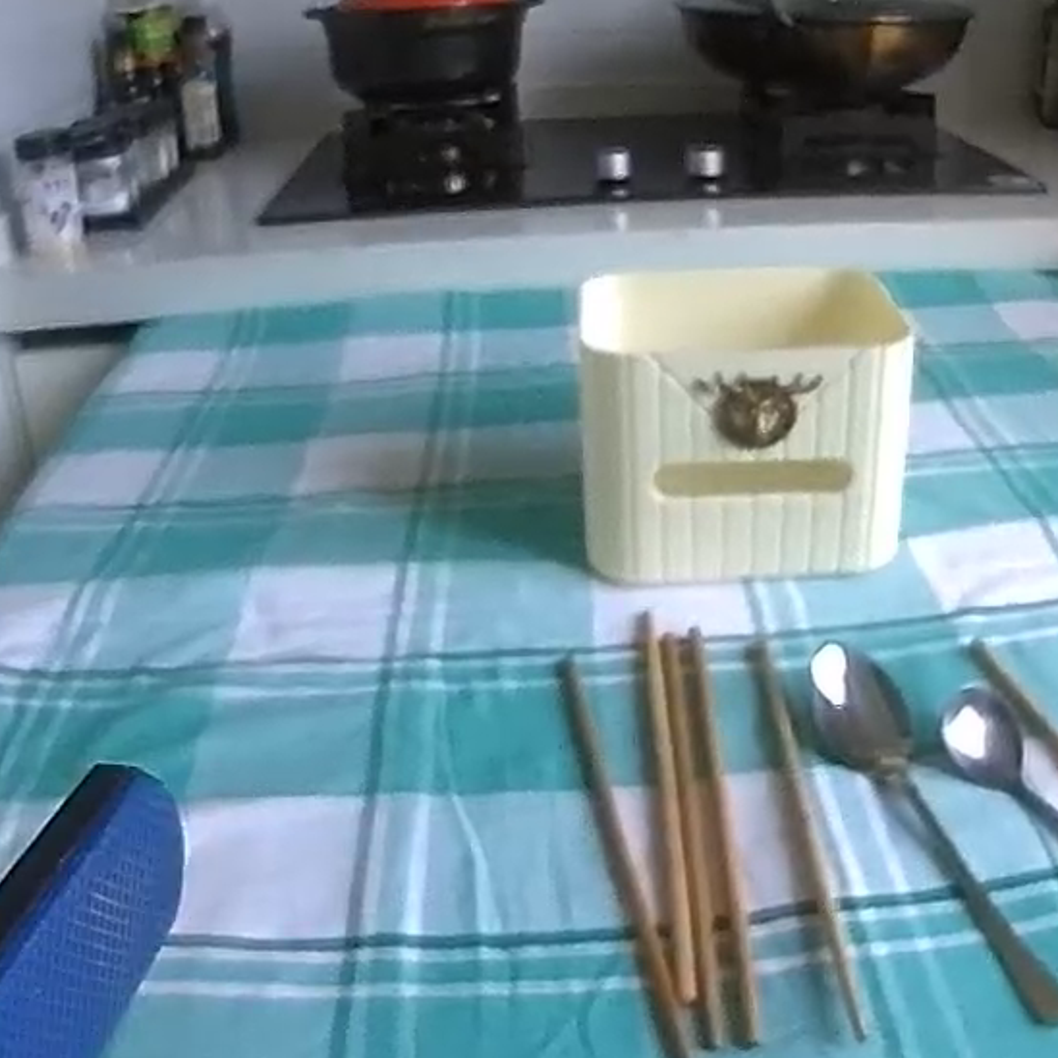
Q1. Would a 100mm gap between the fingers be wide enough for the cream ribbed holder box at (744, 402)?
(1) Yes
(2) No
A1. 2

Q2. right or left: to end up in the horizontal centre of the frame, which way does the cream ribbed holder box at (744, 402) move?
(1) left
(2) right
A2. 1

